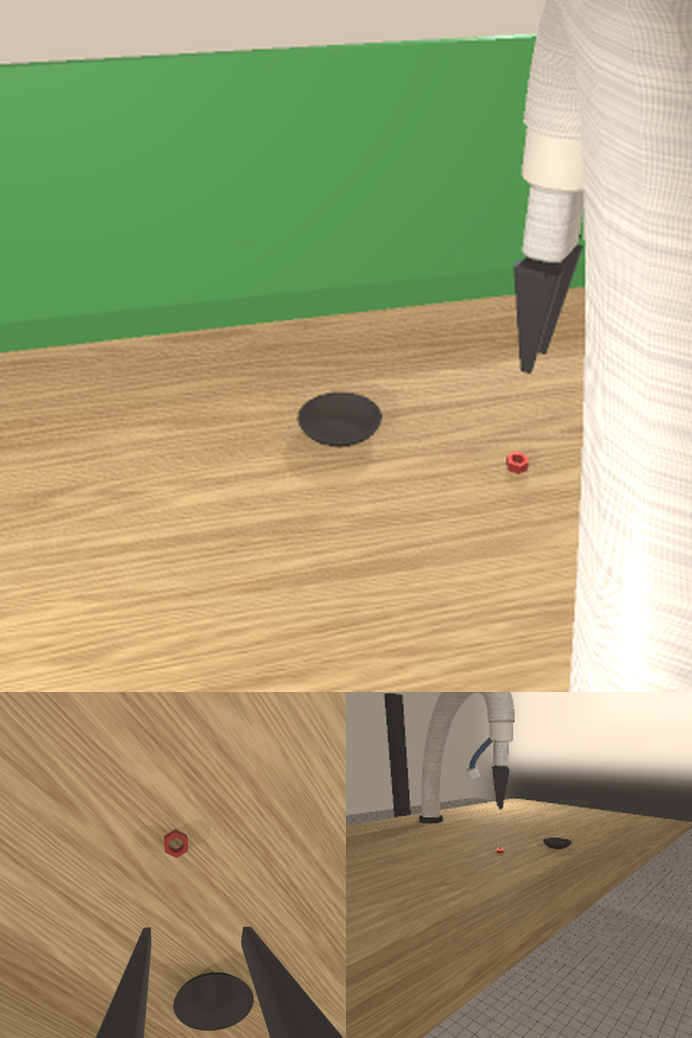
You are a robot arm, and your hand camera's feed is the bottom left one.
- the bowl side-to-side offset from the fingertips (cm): 4 right
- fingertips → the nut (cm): 12
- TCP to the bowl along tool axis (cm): 12
